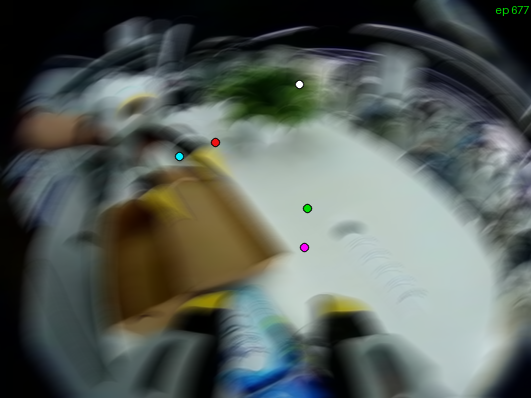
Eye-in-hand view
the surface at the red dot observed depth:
67 centimetres
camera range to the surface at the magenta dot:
34 centimetres
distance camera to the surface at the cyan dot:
19 centimetres
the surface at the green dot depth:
41 centimetres
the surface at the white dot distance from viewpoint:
43 centimetres
